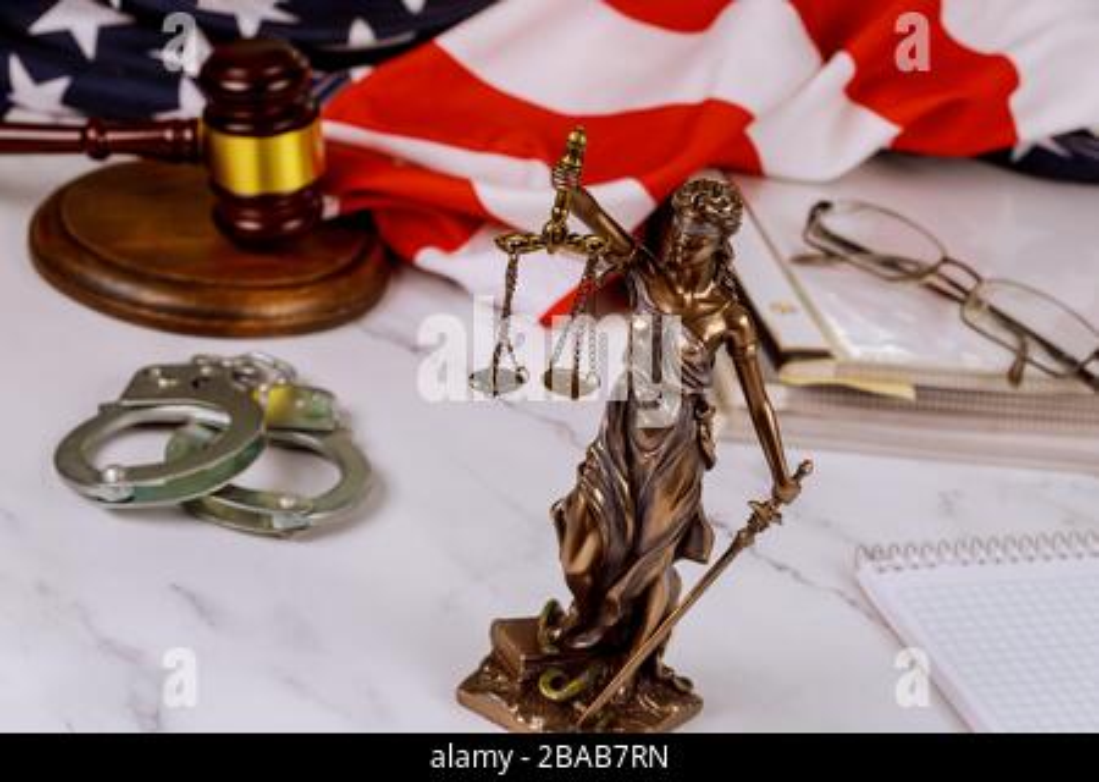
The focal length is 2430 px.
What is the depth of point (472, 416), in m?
0.982
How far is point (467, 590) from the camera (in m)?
0.883
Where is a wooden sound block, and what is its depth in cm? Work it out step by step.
Location: (194, 260)
Endpoints: (32, 226), (379, 294)
Span in the image = √((379 − 32)² + (294 − 226)²) = 354 px
Real span ≈ 15.1 cm
Depth = focal length × real span / span in the image = 2430 × 15.1 / 354 = 103.7 cm
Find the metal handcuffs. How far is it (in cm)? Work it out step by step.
Location: (218, 443)
Endpoints: (62, 441), (365, 458)
Span in the image = √((365 − 62)² + (458 − 441)²) = 303 px
Real span ≈ 11.6 cm
Depth = focal length × real span / span in the image = 2430 × 11.6 / 303 = 93.0 cm
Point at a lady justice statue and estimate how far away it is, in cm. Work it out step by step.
Location: (636, 480)
Endpoints: (587, 724), (699, 182)
Span in the image = √((699 − 587)² + (724 − 182)²) = 553 px
Real span ≈ 17.9 cm
Depth = focal length × real span / span in the image = 2430 × 17.9 / 553 = 78.7 cm
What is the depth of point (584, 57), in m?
1.120
